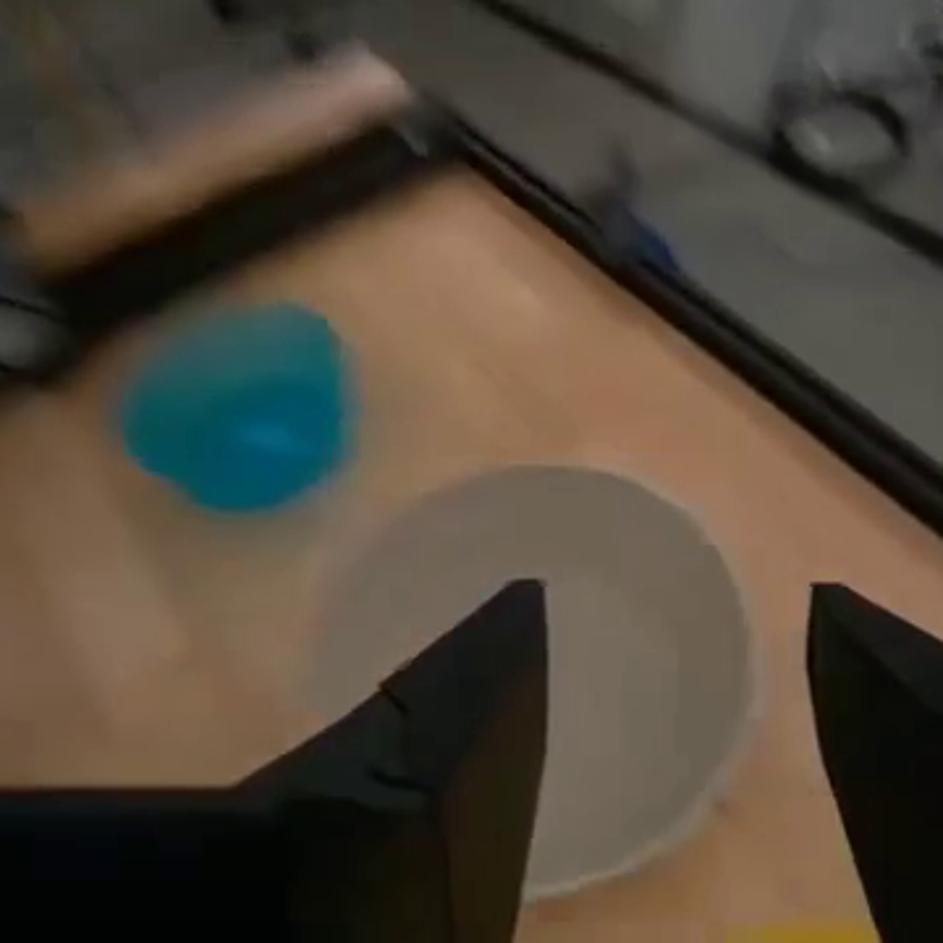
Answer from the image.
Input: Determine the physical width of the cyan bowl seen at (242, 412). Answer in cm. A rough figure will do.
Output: 11 centimeters
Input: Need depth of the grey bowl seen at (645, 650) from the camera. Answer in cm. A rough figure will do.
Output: The grey bowl seen at (645, 650) sits about 37 centimeters away.
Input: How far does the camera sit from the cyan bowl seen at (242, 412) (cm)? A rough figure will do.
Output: The depth is 43 centimeters.
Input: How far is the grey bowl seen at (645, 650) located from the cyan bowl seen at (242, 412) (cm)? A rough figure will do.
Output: About 23 centimeters.
